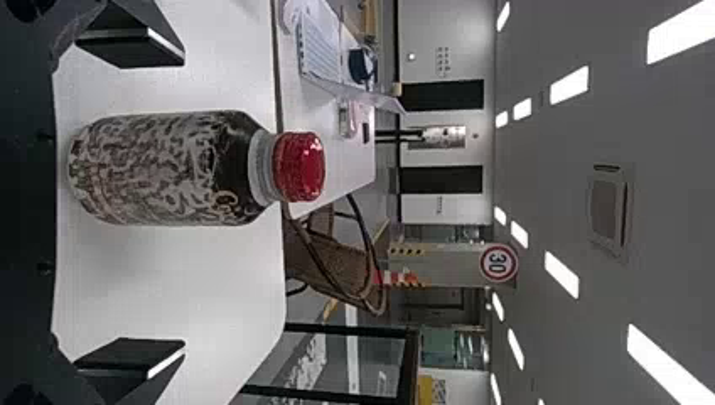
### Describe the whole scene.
The picture is turned on its side and shows a bottle on a white table between the two black jaws of a gripper. Behind it are another table with assorted items, a woven chair and a large indoor space. Bright rectangular lights line the ceiling, and a round sign with the number 30 is visible in the background.

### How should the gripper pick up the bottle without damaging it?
Close the jaws gently around the middle of its body and avoid squeezing hard, so it doesn't get crushed or slip.

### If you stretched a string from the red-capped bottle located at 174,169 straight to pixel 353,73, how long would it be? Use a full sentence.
Pixel 353,73 lies at a distance from the red-capped bottle located at 174,169 of about 1.26 m.

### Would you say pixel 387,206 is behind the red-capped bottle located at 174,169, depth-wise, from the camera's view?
yes

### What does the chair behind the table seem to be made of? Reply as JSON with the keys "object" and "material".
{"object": "chair", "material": "woven wicker or rattan"}

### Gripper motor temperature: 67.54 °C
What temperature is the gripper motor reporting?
The gripper motor is reporting 67.54 °C.

